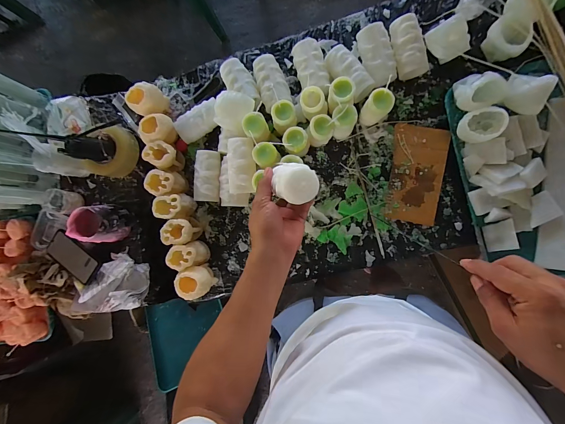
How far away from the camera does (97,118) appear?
76.5cm

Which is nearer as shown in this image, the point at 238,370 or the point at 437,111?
the point at 238,370

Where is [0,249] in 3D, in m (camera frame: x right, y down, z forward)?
(-0.815, 0.107, 0.794)

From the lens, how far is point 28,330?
0.786 m

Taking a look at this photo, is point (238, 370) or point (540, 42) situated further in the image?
point (540, 42)

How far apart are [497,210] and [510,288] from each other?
0.364 meters

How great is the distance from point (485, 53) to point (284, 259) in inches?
26.44

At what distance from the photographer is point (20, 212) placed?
835mm

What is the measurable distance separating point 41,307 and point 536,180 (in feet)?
4.182

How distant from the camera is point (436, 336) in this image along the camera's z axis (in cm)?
29.4

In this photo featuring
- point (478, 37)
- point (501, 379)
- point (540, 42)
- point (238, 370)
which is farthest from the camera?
point (478, 37)

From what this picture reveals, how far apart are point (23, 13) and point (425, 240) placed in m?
2.699

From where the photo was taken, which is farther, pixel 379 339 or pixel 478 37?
pixel 478 37

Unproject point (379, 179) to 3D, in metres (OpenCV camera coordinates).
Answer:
(0.230, -0.077, 0.656)

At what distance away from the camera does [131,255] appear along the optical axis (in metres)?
0.737

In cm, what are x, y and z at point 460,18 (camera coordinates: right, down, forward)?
(37.7, -41.1, 58.4)

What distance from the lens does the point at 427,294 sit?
4.229 feet

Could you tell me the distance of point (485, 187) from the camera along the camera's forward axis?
0.577 metres

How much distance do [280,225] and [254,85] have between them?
433mm

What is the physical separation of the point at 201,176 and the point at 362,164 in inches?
15.44

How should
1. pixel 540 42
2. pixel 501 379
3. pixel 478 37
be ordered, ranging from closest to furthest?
pixel 501 379
pixel 540 42
pixel 478 37

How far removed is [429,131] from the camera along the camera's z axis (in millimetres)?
638

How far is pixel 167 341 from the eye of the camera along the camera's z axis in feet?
4.231
